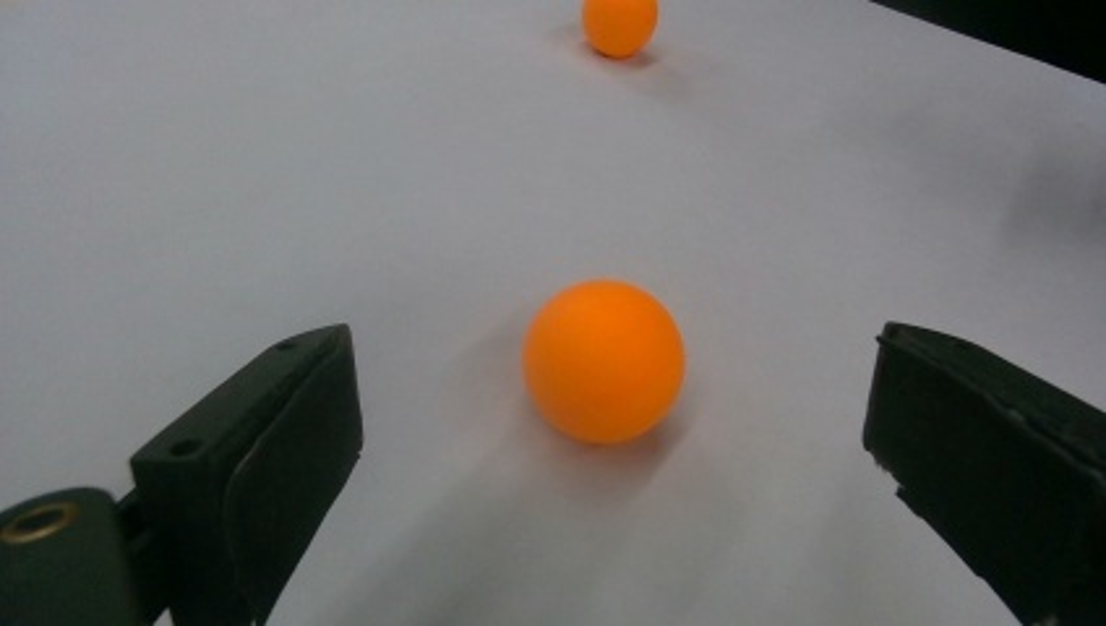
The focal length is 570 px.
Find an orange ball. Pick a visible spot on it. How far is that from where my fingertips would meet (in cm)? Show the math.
Where the fingertips would meet: at (601, 350), depth ≈ 11.4 cm
Orange ball: at (603, 345), depth ≈ 12.5 cm
Ahead = object depth - fingertip depth = 12.5 - 11.4 = 1.1 cm
Right of the fingertips ≈ 0.2 cm
Down from the fingertips ≈ 0.0 cm
Total distance = sqrt(ahead^2 + right^2 + down^2) = sqrt(1.1^2 + 0.2^2 + 0.0^2) = 1.1 cm
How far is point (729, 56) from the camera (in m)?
0.33
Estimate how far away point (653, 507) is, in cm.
14.1
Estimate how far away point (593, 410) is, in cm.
12.8
